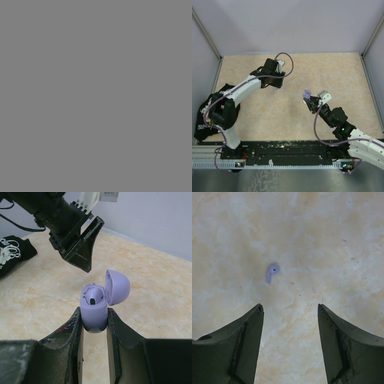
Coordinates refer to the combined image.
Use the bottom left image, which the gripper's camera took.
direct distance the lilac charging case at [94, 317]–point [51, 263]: 20 in
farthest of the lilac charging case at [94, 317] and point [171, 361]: the lilac charging case at [94, 317]
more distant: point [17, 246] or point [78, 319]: point [17, 246]
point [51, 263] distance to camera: 23 in
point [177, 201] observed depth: 20 in
